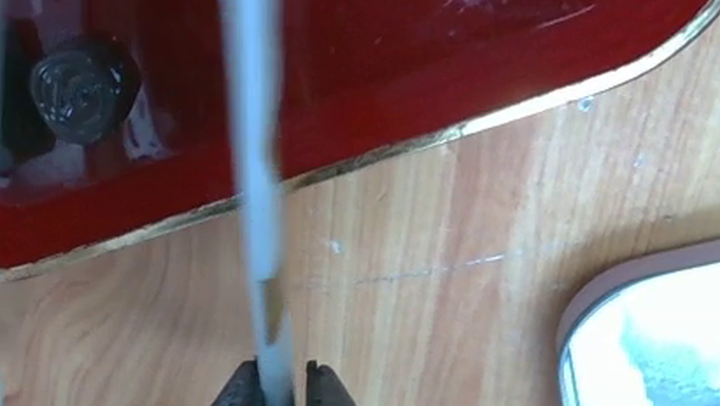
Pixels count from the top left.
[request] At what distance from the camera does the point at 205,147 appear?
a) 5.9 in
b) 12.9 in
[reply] a)
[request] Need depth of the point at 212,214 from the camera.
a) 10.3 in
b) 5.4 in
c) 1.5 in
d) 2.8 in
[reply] b)
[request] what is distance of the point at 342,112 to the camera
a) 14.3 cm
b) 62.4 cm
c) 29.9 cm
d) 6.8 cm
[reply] a)
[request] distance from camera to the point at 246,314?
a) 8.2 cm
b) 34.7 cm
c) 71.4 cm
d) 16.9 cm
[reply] d)
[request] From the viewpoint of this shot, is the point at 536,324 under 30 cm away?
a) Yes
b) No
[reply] a)
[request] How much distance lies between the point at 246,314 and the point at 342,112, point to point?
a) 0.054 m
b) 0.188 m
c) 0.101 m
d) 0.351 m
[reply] a)
